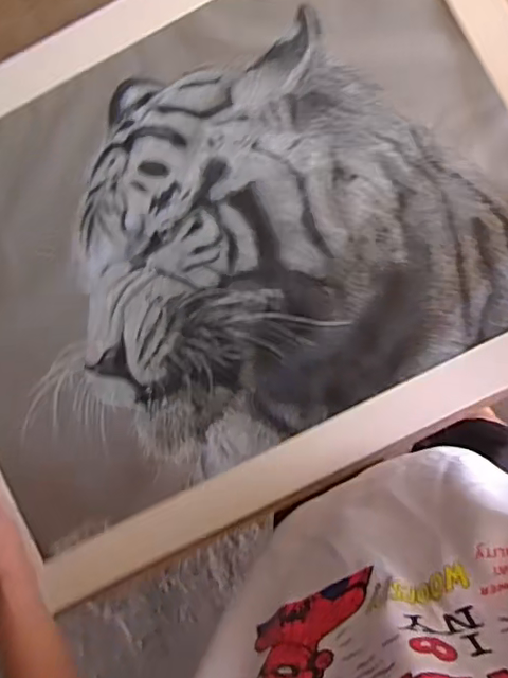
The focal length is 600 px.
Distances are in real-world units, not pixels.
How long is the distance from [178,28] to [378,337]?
15.79 inches

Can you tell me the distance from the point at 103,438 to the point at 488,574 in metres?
0.419

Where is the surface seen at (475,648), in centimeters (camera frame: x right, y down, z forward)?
(12.6, 16.8, 37.9)

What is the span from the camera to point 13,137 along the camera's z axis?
2.121ft

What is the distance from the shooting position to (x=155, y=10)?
0.599 m

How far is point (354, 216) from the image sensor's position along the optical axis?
63.5 centimetres

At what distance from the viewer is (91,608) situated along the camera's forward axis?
1600 mm

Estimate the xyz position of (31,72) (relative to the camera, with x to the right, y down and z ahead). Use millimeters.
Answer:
(-246, -298, 622)

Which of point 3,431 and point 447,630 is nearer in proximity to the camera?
point 447,630

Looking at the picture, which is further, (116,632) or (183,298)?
(116,632)

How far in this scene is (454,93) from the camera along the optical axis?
23.51 inches

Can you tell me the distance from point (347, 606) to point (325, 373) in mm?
246

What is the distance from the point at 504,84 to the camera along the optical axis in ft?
1.919

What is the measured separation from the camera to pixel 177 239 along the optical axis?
65.6 cm

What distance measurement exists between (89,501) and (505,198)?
0.553 meters

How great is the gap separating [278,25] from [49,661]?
0.639 m

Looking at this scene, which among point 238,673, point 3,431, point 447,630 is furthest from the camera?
point 3,431

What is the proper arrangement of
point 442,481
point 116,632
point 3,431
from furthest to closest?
1. point 116,632
2. point 3,431
3. point 442,481

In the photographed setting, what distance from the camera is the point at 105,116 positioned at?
64.0cm

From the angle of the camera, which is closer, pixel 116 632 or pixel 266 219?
pixel 266 219

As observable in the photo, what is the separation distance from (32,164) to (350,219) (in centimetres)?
36.1

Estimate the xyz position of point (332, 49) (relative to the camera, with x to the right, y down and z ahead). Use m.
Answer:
(0.086, -0.318, 0.603)

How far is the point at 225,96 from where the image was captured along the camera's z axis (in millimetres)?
623
